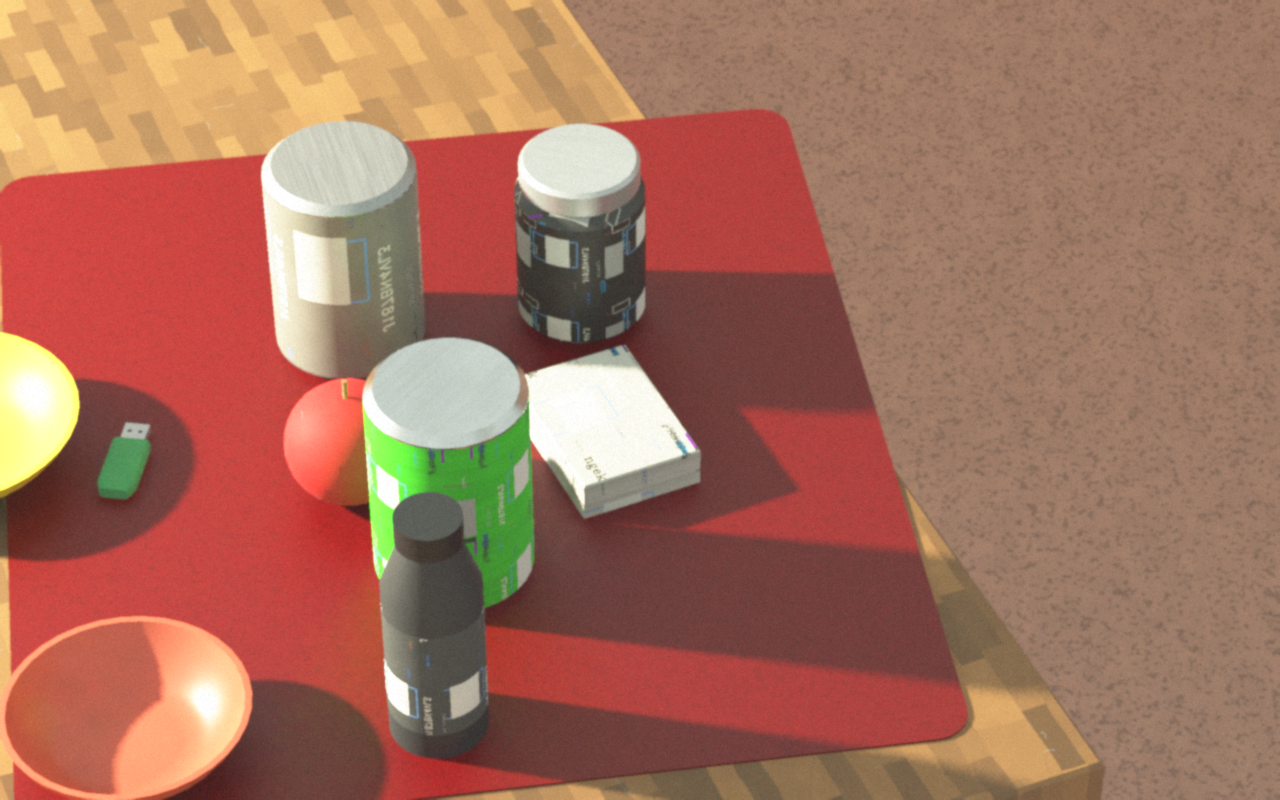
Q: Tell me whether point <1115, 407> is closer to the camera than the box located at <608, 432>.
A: No
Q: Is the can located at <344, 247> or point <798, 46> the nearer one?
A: That's the can located at <344, 247>.
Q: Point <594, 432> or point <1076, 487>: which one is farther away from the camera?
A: That's point <1076, 487>.
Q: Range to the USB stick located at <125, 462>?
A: Approximately 1.7m.
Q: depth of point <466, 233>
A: Approximately 1.8m.
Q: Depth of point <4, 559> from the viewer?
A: I'd say 1.6m.
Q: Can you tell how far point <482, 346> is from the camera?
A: It's roughly 1.6m from the lens.
